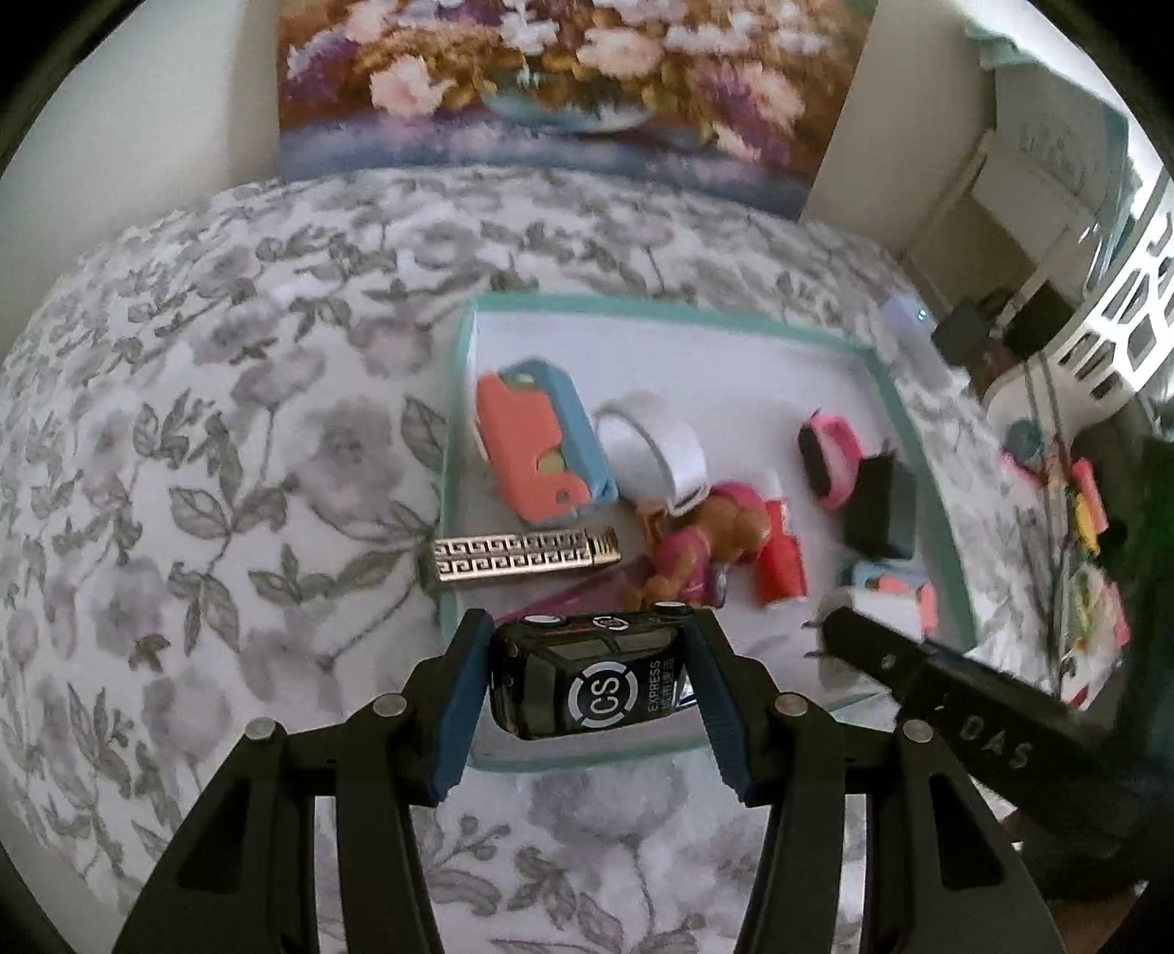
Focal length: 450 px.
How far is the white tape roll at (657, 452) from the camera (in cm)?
19.2
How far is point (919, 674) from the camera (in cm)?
9.5
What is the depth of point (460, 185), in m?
0.331
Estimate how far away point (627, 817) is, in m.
0.159
